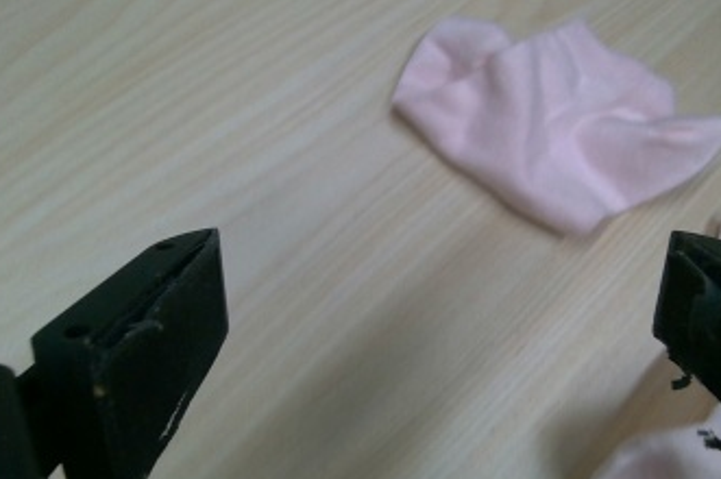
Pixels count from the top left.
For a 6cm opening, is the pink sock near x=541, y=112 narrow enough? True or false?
False

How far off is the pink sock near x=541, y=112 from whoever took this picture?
Approximately 204mm

